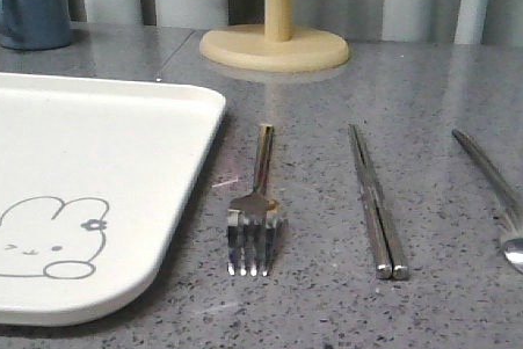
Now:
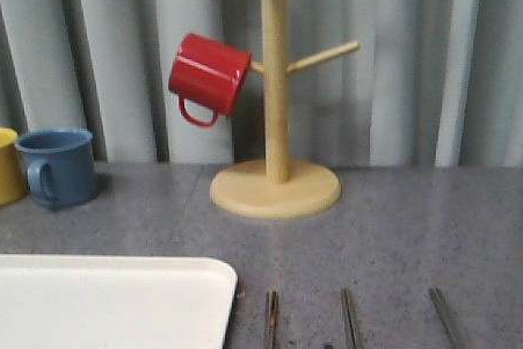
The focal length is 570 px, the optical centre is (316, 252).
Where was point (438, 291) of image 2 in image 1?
[464, 133]
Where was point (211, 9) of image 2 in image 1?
out of view
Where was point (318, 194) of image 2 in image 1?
[323, 50]
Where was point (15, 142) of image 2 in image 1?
out of view
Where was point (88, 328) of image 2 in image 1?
[44, 138]
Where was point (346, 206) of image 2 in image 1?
[354, 67]
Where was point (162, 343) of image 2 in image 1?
[133, 155]
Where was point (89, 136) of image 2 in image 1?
out of view
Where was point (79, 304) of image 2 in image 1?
[36, 119]
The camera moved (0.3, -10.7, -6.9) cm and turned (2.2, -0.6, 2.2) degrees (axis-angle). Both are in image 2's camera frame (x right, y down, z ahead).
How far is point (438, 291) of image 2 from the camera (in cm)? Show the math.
Match in image 1: (464, 133)
Lens distortion: small
Without the rotation = (464, 133) rotated by (-2.2, 0.6, -2.2) degrees = (465, 150)
Disparity in y = 150 − 291 = -141 px
Pixels from centre = 150 − 252 = -102 px
Depth = (focal length × move down − pixels from centre × move ahead) / disparity = (570 × (-10.7) − (-102) × (-6.9)) / (-141) = (-6099 − 703.8) / (-141) = -6802.8 / (-141) = 48.2 cm
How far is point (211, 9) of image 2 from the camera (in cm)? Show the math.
Match in image 1: out of view, so can't triangulate
Estimated depth ≈ 65.0 cm
